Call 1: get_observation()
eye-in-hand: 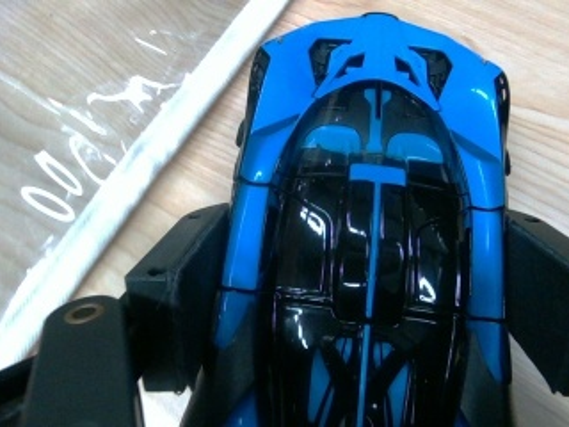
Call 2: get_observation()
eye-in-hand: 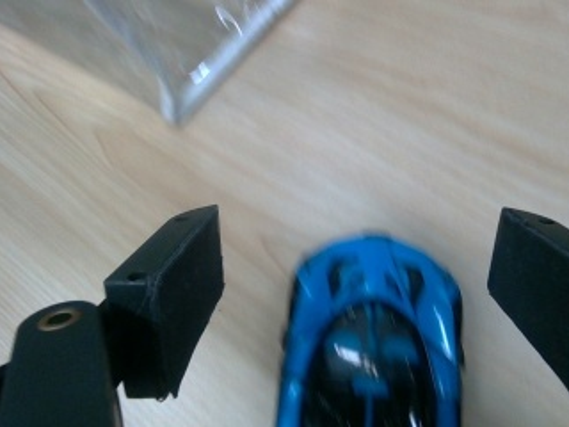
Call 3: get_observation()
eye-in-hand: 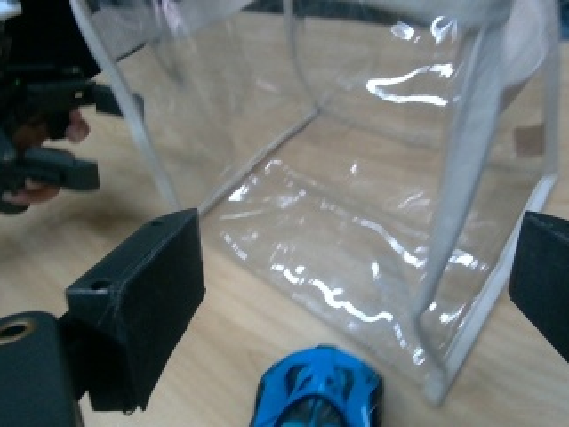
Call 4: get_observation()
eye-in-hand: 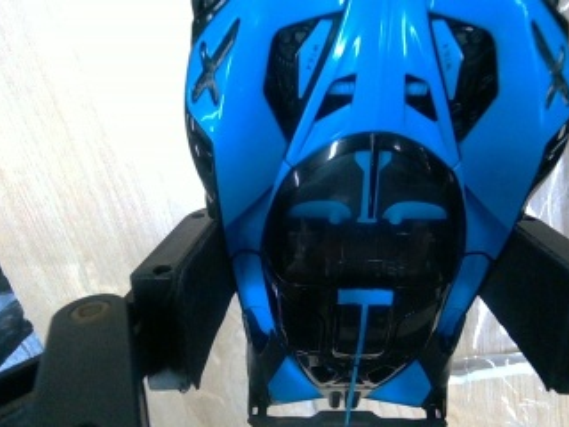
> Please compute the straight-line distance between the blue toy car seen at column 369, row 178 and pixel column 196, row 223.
41 mm
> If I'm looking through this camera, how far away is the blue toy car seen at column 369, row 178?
68 mm
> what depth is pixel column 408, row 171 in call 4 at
67 mm
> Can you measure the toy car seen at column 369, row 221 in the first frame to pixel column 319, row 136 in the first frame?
22 mm
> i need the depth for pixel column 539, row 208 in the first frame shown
112 mm
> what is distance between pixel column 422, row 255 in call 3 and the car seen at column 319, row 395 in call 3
125 mm
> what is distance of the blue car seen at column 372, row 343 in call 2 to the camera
139 mm
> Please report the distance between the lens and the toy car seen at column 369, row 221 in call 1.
71 mm
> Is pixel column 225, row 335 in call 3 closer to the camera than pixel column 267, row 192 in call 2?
no
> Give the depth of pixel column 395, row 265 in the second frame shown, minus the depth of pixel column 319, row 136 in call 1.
74 mm
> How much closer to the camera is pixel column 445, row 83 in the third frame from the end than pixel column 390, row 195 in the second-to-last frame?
104 mm
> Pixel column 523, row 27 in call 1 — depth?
133 mm
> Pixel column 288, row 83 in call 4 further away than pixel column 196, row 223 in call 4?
no
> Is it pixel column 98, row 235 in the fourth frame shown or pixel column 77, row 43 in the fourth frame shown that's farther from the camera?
pixel column 98, row 235 in the fourth frame shown
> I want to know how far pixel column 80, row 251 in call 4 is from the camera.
240 mm
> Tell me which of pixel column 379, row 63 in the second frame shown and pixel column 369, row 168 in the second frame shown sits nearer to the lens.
pixel column 369, row 168 in the second frame shown
